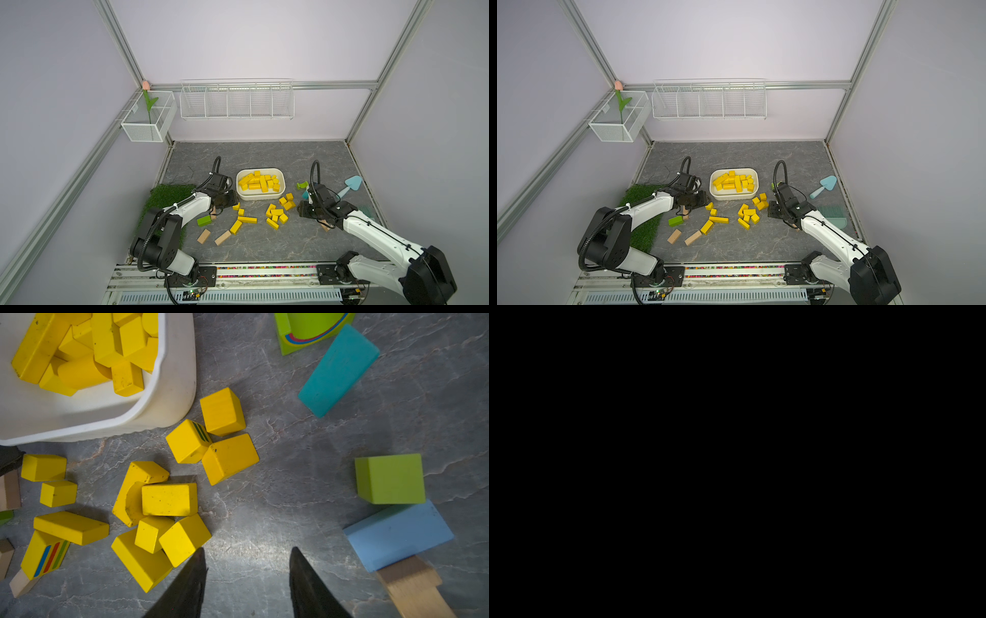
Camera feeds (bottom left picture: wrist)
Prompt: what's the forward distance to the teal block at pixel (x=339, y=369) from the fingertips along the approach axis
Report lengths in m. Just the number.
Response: 0.079

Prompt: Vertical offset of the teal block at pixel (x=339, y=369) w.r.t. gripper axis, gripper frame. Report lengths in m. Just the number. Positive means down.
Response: -0.088

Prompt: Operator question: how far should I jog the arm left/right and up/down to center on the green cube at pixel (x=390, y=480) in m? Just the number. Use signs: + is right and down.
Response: [0.095, -0.027]

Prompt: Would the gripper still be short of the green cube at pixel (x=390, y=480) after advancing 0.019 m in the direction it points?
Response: Yes

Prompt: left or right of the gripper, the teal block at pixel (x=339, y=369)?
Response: right

